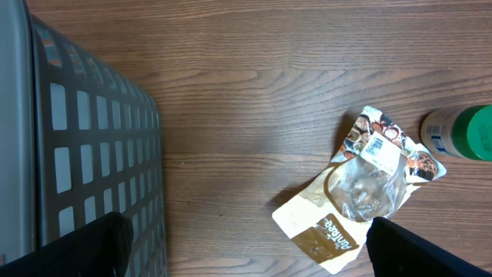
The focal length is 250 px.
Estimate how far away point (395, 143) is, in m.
0.324
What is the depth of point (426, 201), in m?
0.367
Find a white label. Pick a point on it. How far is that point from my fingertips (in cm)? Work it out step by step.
Where the fingertips would meet: at (244, 227), depth ≈ 9.5 cm
White label: at (380, 152), depth ≈ 31.8 cm
Forward = object depth - fingertip depth = 31.8 - 9.5 = 22.3 cm
Right of the fingertips ≈ 17.2 cm
Down from the fingertips ≈ -1.7 cm
Straight-line distance = √(forward² + right² + down²) = √(22.3² + 17.2² + (-1.7)²) = 28.2 cm
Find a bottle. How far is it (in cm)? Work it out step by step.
Position in the image: (457, 126)
Edges: (456, 107), (456, 156)
Size in pixels = 156 - 107 = 49 px
Actual size ≈ 6.2 cm
Depth = focal length · actual size / size in pixels = 250 · 6.2 / 49 = 31.6 cm
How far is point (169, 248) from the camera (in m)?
0.388
